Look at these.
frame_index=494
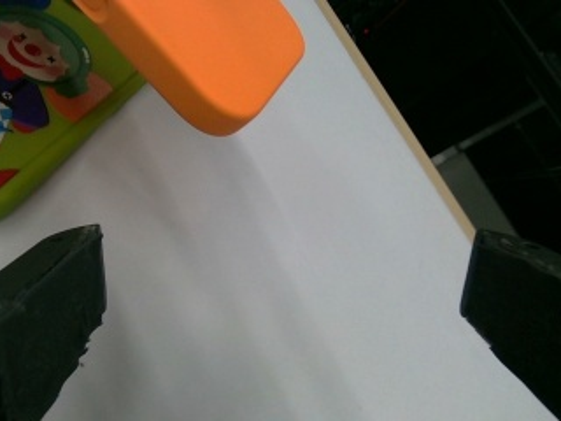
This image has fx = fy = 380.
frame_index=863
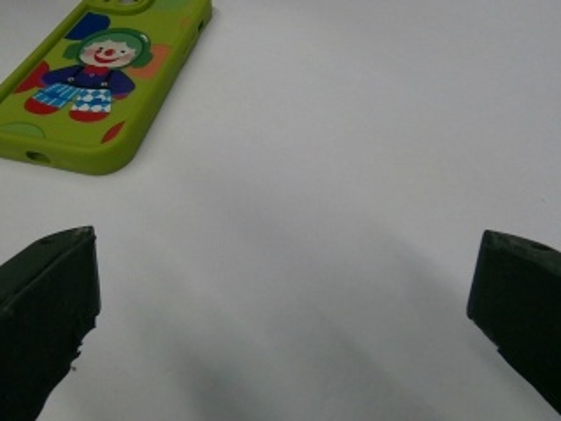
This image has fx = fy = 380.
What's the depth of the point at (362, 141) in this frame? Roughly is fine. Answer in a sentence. From the viewpoint of this photo, the point at (362, 141) is 18 centimeters away.
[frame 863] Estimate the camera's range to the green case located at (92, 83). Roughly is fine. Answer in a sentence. In camera coordinates, the green case located at (92, 83) has a depth of 17 centimeters.
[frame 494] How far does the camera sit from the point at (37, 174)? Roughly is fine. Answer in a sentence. The range from the camera to the point at (37, 174) is 12 centimeters.
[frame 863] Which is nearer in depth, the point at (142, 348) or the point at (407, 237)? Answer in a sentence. Of the point at (142, 348) and the point at (407, 237), nearest the camera position is the point at (142, 348).
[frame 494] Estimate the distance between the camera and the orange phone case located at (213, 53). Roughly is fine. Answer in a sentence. From the look of it, the orange phone case located at (213, 53) is 10 centimeters from the camera.
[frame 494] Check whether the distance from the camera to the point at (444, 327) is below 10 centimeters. no
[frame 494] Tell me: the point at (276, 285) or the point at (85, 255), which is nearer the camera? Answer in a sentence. The point at (276, 285) and the point at (85, 255) differ in depth, and the closer of them is the point at (85, 255).
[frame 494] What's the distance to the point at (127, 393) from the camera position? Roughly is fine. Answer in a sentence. The point at (127, 393) lies at roughly 12 centimeters from the camera.
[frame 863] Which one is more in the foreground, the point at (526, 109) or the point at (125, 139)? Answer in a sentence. Out of the point at (526, 109) and the point at (125, 139), closest to the camera is the point at (125, 139).
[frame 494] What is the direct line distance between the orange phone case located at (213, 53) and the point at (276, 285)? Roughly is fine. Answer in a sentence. Between the orange phone case located at (213, 53) and the point at (276, 285), the distance is 12 centimeters.
